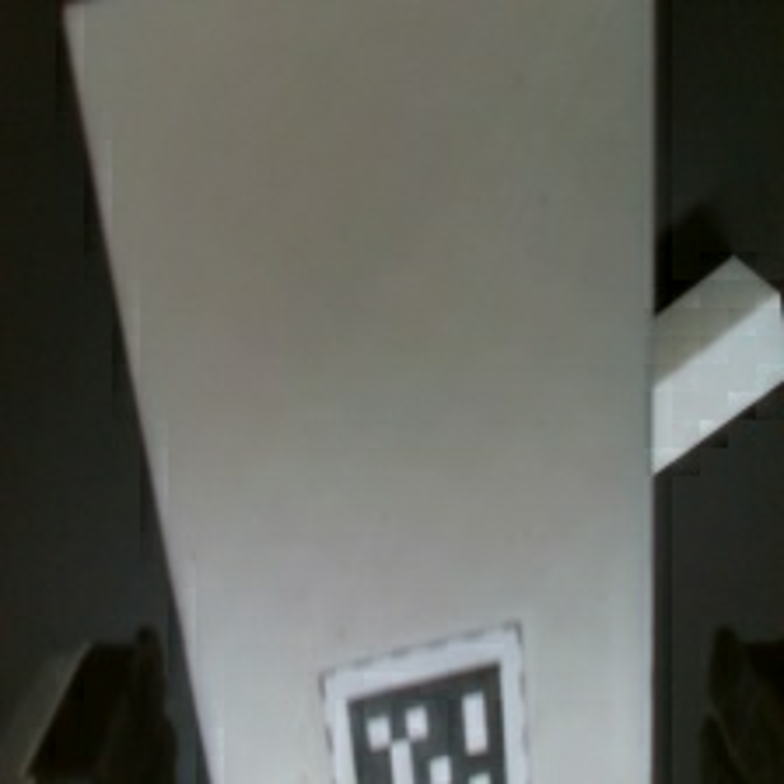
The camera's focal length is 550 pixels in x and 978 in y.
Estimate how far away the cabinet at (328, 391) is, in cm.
6.2
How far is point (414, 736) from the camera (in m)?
0.072
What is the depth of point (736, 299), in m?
0.214
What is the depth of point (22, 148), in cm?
21.6
